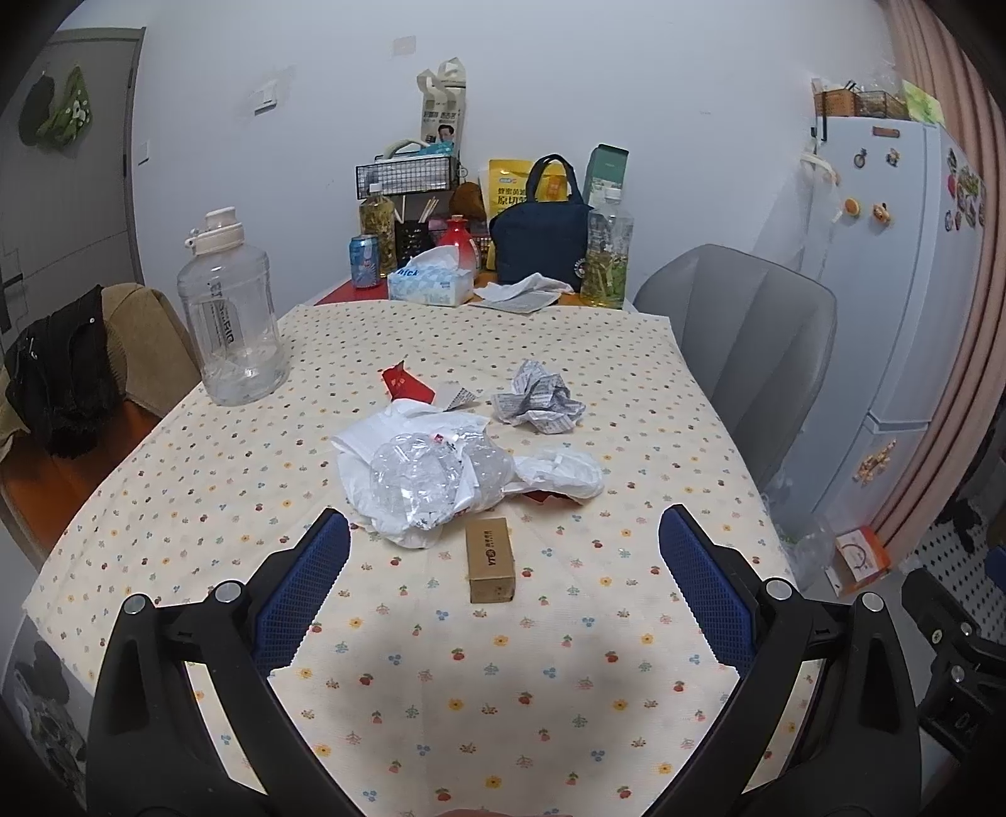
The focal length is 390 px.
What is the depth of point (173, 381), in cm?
45.8
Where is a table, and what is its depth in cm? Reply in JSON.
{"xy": [189, 491], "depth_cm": 26.3}
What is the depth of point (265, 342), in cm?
39.4
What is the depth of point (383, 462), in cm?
26.5
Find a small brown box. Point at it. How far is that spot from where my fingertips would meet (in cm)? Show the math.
Where the fingertips would meet: at (501, 503), depth ≈ 13.1 cm
Small brown box: at (491, 558), depth ≈ 21.0 cm
Forward = object depth − fingertip depth = 21.0 − 13.1 = 7.9 cm
Right of the fingertips ≈ -0.6 cm
Down from the fingertips ≈ 5.5 cm
Total distance = √(forward² + right² + down²) = √(7.9² + (-0.6)² + 5.5²) = 9.6 cm
